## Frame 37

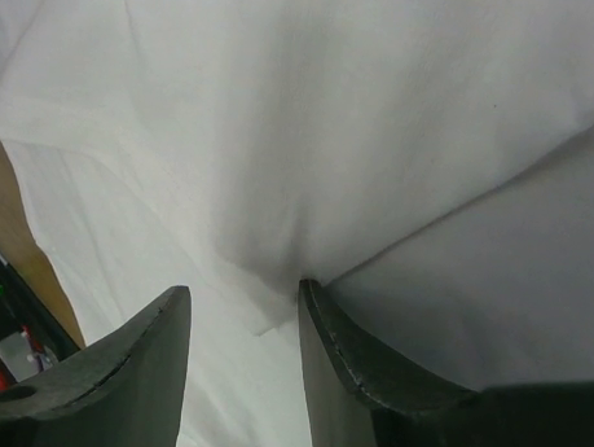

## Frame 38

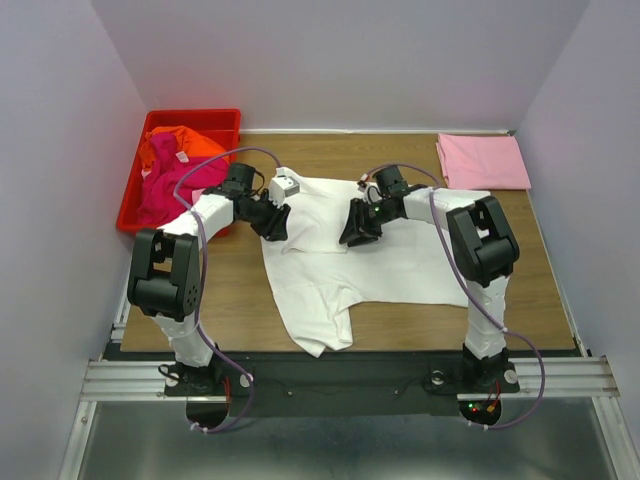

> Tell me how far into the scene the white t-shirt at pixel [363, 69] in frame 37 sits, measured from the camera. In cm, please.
10.1
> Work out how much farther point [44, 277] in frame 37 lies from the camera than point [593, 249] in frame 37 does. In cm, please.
31.1
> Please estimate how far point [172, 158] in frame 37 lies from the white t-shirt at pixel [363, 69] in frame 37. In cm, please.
8.3
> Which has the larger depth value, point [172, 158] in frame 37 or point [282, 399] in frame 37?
point [282, 399] in frame 37
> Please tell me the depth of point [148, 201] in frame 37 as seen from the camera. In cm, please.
18.8
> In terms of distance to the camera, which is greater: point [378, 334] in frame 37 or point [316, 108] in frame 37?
point [378, 334] in frame 37
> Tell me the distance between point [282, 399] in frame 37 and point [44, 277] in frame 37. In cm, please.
28.6
